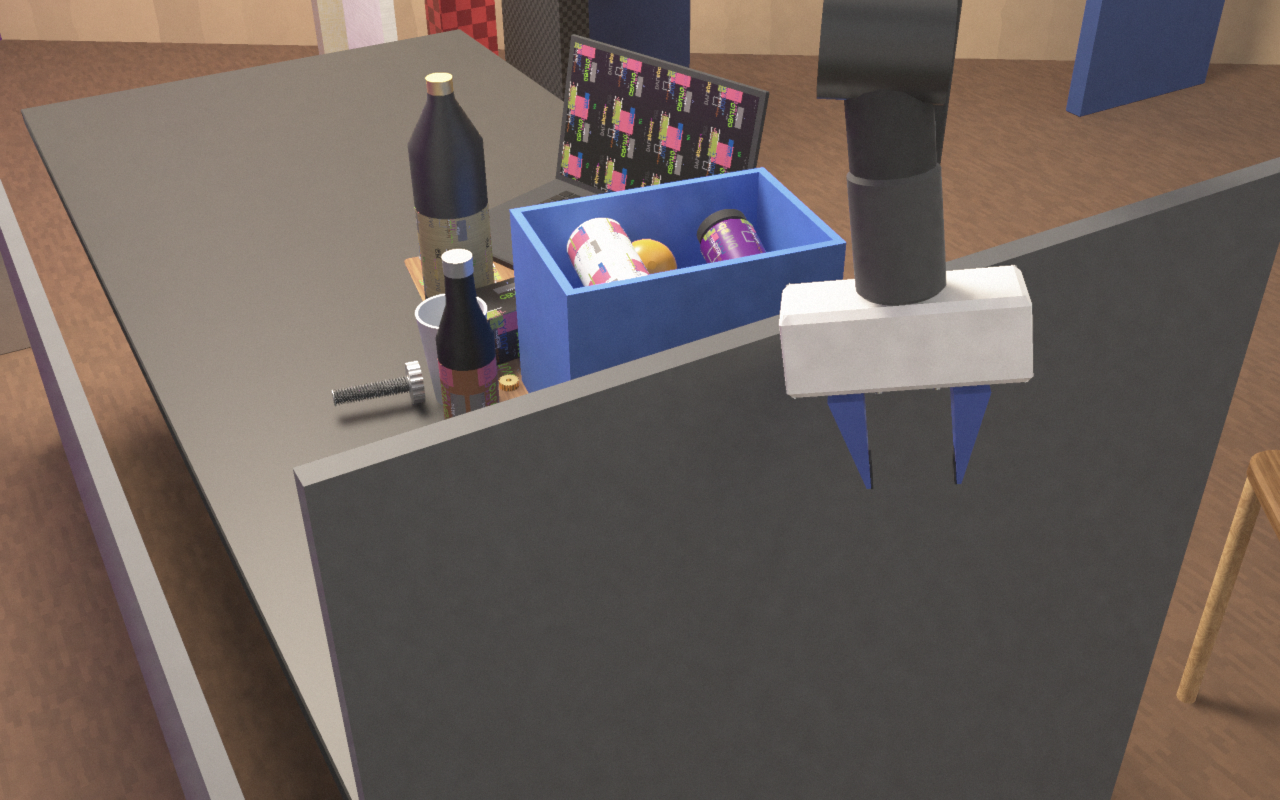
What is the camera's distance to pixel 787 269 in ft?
4.295

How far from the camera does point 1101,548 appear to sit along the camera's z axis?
1204 mm

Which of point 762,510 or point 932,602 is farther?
point 932,602

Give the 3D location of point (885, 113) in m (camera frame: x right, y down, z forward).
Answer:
(0.133, -0.155, 0.698)

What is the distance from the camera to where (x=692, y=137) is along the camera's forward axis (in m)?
1.762

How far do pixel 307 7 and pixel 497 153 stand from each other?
2.747m

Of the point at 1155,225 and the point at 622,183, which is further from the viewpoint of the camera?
the point at 622,183

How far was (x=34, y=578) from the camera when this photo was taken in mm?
2246

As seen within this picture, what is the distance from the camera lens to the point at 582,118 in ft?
6.182

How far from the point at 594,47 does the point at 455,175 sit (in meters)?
0.453

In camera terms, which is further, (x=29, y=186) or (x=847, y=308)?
(x=29, y=186)

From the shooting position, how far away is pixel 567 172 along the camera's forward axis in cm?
193.0

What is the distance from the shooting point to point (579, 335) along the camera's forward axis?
126.1 centimetres

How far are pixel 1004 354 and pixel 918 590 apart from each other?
1.263 feet

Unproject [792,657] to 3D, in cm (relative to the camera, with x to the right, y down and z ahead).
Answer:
(12.3, 20.7, 103.6)

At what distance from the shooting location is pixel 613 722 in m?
0.960

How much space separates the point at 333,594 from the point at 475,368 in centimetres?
57.4

